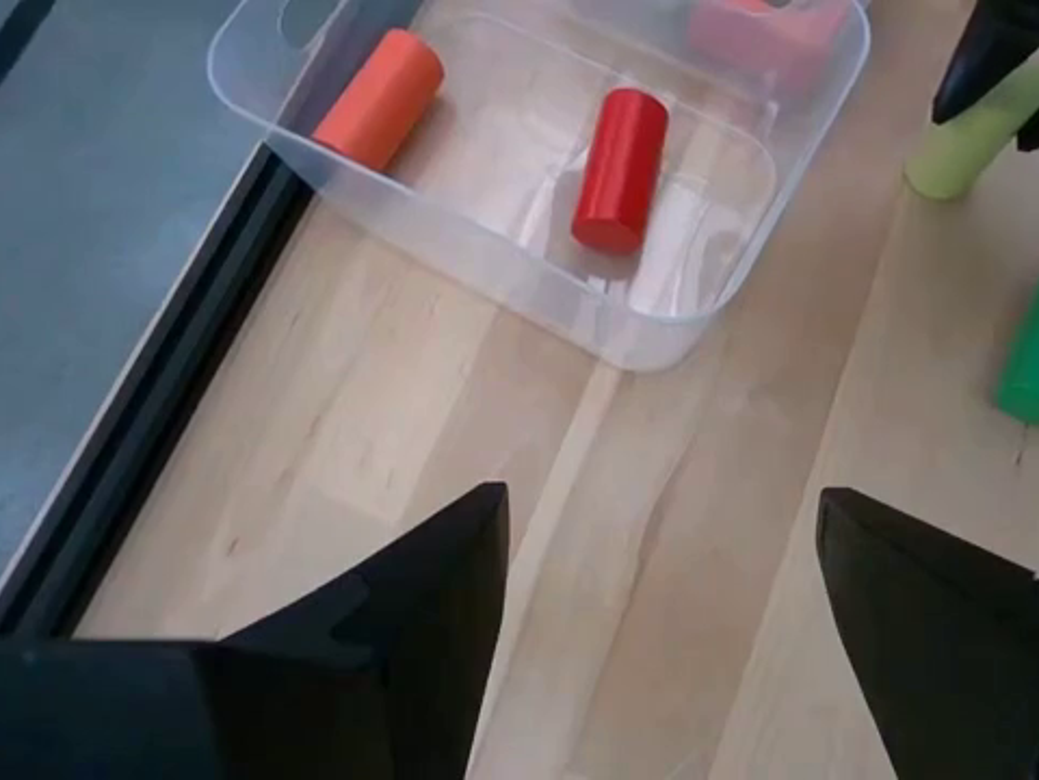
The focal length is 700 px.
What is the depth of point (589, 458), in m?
0.28
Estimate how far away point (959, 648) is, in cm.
7.0
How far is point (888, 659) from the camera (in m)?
0.08
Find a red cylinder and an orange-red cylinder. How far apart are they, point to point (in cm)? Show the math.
Red cylinder: at (617, 167), depth ≈ 27.6 cm
Orange-red cylinder: at (379, 98), depth ≈ 28.7 cm
Difference in the image plane ≈ 10.3 cm
Depth difference = 28.7 − 27.6 = 1.1 cm
Straight-line distance = √(difference in the image plane² + depth difference²) = √(10.3² + 1.1²) = 10.4 cm
